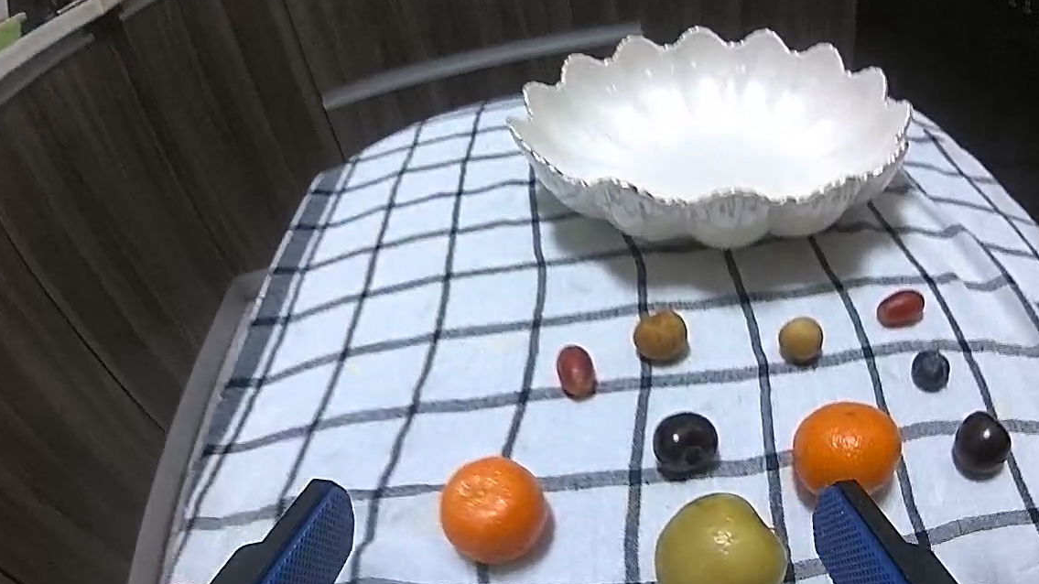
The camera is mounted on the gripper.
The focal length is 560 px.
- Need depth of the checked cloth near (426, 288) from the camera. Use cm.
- 36.1 cm
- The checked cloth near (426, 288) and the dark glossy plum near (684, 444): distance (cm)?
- 20.9 cm
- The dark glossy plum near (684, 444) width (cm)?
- 2.8 cm
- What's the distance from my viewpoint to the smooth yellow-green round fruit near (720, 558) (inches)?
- 6.7 in
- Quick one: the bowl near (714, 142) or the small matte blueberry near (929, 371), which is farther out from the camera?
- the bowl
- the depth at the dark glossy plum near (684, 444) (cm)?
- 23.2 cm
